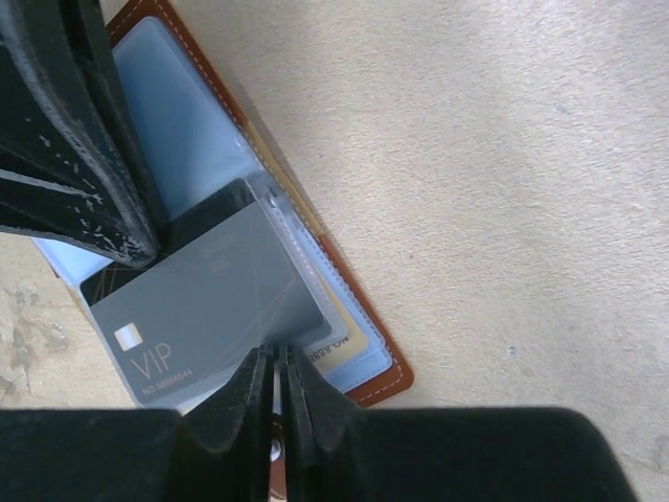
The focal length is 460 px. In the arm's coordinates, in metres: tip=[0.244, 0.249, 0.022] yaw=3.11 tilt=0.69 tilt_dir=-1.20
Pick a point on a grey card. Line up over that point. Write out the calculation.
Grey card: pixel (222, 298)
Spot straight below the gripper: (282, 332)
Gap right in the image ~ -0.022 m
Gap up in the image ~ 0.010 m
Image right, in the arm's axes = (cos(yaw), sin(yaw)) = (cos(3.11), sin(3.11)) = (-1.000, 0.032)
Image up, in the arm's axes = (-sin(yaw), cos(yaw)) = (-0.032, -1.000)
Move = gap right * image right + gap up * image up = -0.022 * (-1.000, 0.032) + 0.010 * (-0.032, -1.000) = (0.022, -0.011) m
Goal = tip + move = (0.244, 0.249) + (0.022, -0.011) = (0.266, 0.238) m
Distance to move = sqrt(0.022**2 + (-0.011)**2) = 0.025 m
Lined up before moving (within 0.02 m)? 0.025 >= 0.02, so no
